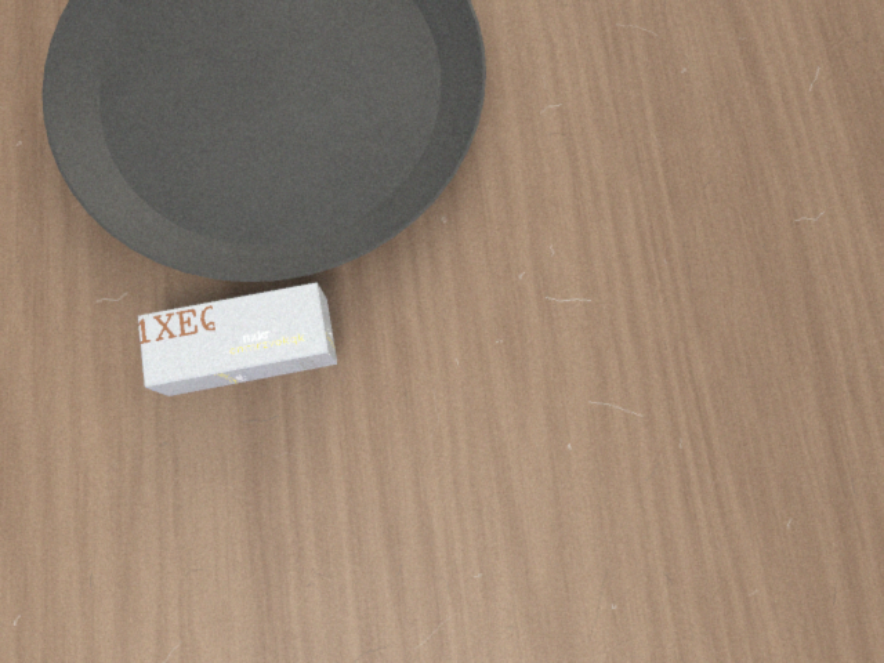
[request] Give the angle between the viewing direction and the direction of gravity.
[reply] 13 degrees
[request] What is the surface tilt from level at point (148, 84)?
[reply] 0 degrees
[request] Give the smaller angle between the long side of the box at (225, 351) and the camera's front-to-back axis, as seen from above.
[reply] 80 degrees
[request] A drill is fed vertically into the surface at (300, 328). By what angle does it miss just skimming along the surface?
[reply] 90 degrees
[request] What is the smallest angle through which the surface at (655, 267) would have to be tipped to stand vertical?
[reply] 90 degrees
